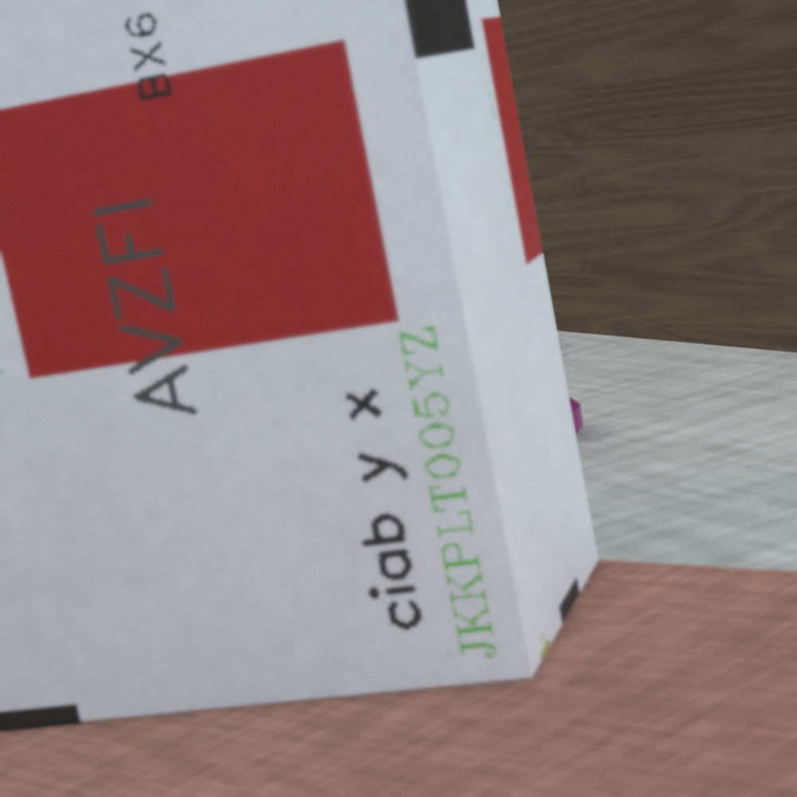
The depth at the spot at pixel 311,441 is 30.1 centimeters.
The depth at the spot at pixel 543,115 is 88.9 centimeters.
The depth at the spot at pixel 728,528 is 37.0 centimeters.
The depth at the spot at pixel 702,662 is 29.3 centimeters.
The depth at the spot at pixel 304,390 is 29.9 centimeters.
The depth at the spot at pixel 412,566 is 30.0 centimeters.
The depth at the spot at pixel 145,482 is 31.0 centimeters.
